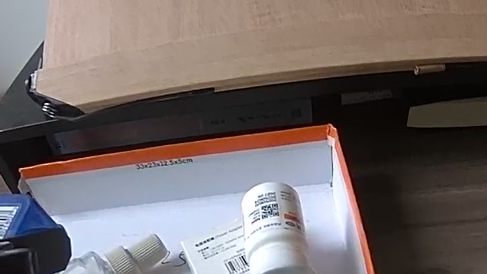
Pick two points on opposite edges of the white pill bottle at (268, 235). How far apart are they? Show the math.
Real size: about 3.0 cm
Edges: (244, 239), (304, 231)
Apparent size = sqrt((304 - 244)^2 + (239 - 231)^2) = 61 px
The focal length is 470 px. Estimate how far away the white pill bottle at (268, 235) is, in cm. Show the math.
Distance = focal length * real size / apparent size = 470 * 3.0 / 61 = 23.1 cm
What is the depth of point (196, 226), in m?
0.31
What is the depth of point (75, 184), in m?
0.32
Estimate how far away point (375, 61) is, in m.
0.26
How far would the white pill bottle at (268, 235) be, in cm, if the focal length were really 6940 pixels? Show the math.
Distance = focal length * real size / apparent size = 6940 * 3.0 / 61 = 341.3 cm
